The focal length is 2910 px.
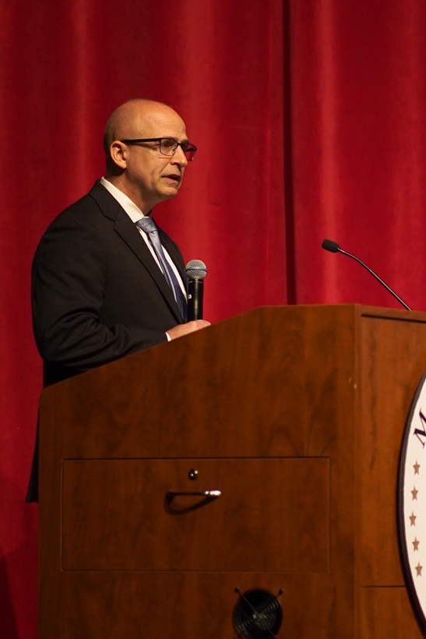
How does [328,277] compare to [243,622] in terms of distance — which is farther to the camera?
[328,277]

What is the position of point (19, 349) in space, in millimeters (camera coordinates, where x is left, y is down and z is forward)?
(467, 72, 7051)

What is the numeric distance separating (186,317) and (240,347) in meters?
0.91

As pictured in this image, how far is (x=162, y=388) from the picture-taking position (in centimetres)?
463

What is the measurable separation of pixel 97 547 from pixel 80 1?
268 centimetres

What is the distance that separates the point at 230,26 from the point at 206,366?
2844 millimetres

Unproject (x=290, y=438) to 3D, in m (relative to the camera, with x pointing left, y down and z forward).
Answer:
(-0.12, 0.18, 4.44)

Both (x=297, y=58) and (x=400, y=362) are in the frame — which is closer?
(x=400, y=362)

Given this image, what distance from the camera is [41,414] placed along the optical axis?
4911 millimetres

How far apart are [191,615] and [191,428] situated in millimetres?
292

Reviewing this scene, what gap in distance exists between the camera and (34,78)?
7.14 m

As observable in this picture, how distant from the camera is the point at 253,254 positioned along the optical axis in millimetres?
7240

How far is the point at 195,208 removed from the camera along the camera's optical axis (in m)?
7.17

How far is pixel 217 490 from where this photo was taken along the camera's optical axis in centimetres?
453

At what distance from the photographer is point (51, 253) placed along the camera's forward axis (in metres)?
5.34

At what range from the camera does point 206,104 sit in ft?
23.7

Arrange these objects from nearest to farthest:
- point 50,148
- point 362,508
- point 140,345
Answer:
1. point 362,508
2. point 140,345
3. point 50,148

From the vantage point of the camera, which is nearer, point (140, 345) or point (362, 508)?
point (362, 508)

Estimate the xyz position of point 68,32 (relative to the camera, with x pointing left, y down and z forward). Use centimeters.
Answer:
(35, -70, 713)

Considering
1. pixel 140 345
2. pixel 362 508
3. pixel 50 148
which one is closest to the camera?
pixel 362 508

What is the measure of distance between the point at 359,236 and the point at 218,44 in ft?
1.97

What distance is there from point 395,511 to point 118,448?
1.64 feet

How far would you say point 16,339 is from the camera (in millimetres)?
7037
